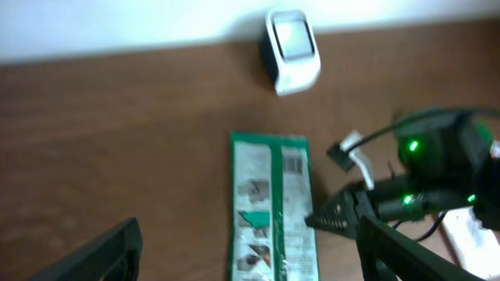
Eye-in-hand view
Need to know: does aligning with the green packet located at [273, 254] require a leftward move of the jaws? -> Nope.
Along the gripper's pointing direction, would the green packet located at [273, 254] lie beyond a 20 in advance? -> Nope.
